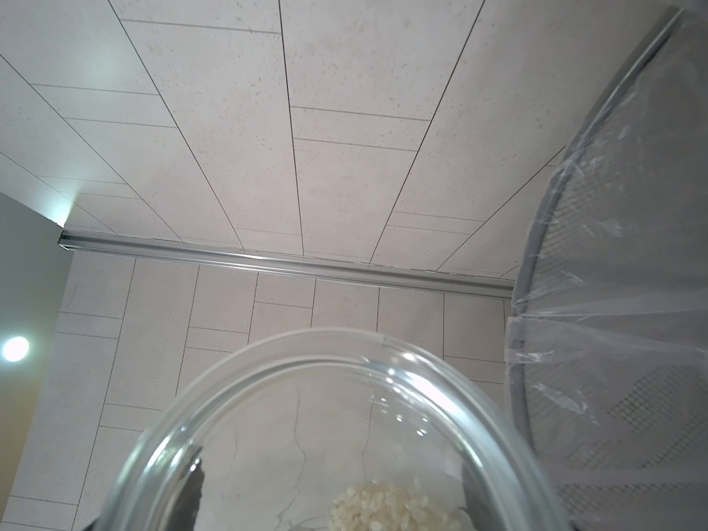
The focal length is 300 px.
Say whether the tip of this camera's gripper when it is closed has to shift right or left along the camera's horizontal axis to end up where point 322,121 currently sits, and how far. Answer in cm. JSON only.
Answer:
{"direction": "left", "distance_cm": 2.3}

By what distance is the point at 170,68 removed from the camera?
0.24 meters

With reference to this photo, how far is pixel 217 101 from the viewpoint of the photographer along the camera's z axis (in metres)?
0.27

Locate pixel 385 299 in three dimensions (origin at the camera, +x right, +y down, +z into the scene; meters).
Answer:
(0.060, 0.068, 0.618)

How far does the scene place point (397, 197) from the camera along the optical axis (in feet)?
1.30

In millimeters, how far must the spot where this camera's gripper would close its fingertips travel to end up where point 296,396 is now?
19

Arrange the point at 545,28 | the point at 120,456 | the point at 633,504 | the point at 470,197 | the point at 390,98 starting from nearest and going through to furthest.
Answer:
the point at 633,504 → the point at 545,28 → the point at 390,98 → the point at 470,197 → the point at 120,456

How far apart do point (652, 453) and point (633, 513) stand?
3.2 cm

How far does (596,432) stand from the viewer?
0.17 metres

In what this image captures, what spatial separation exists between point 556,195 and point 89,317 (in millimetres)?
758

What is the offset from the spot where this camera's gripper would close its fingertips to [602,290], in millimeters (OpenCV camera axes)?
(144, -42, 85)

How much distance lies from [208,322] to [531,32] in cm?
59.8

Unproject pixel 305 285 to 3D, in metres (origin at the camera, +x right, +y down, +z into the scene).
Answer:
(-0.103, 0.042, 0.609)

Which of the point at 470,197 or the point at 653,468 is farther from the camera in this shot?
the point at 470,197

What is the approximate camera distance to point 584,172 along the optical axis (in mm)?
170

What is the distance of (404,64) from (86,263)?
70.0cm

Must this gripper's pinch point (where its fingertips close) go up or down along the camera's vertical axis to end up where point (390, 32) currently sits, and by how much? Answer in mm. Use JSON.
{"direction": "up", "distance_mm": 203}

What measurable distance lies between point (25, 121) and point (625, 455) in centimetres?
56.8

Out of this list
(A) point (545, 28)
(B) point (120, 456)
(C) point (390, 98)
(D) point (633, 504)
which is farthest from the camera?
(B) point (120, 456)

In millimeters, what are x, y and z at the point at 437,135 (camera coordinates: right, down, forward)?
(78, -115, 301)

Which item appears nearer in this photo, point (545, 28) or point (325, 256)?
point (545, 28)

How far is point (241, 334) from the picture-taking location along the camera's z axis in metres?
0.57

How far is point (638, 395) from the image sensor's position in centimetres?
17.1

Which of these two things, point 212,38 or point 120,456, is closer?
point 212,38

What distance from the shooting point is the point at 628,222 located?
168 millimetres

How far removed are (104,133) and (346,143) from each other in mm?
269

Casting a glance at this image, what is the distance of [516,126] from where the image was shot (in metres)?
0.29
